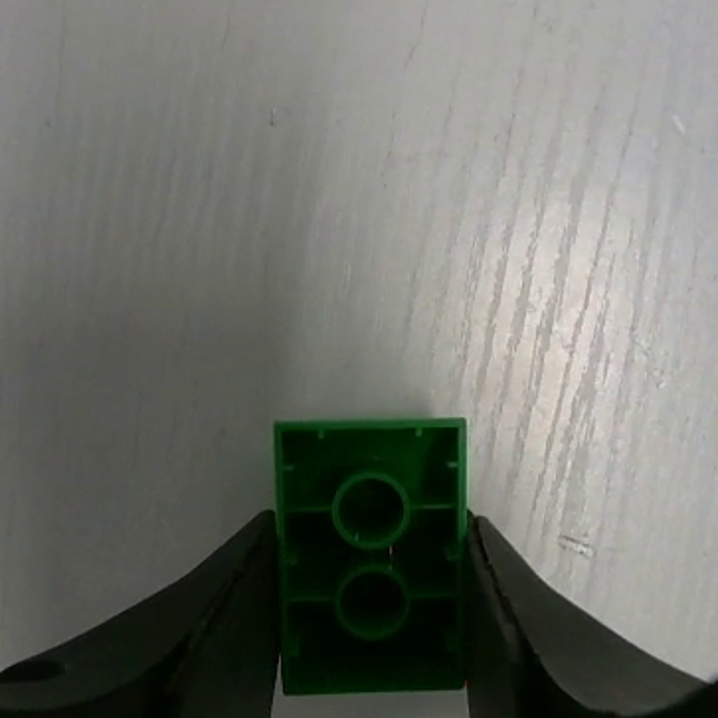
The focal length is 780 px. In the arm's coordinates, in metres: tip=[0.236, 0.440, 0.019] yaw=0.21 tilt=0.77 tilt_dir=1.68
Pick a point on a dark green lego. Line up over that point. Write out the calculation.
Dark green lego: at (370, 548)
Where the gripper would land: (375, 532)
Offset right in the image ≈ -0.003 m
Offset up in the image ≈ 0.002 m
Image right, in the arm's axes = (cos(yaw), sin(yaw)) = (cos(0.21), sin(0.21)) = (0.978, 0.208)
Image up, in the arm's axes = (-sin(yaw), cos(yaw)) = (-0.208, 0.978)
Move = offset right × image right + offset up × image up = -0.003 × (0.978, 0.208) + 0.002 × (-0.208, 0.978) = (-0.003, 0.001) m
Target = tip + move = (0.236, 0.440) + (-0.003, 0.001) = (0.233, 0.441) m
Length of the move = √((-0.003)² + 0.001²) = 0.003 m
Already lined up (within 0.02 m)? 0.003 < 0.02, so yes
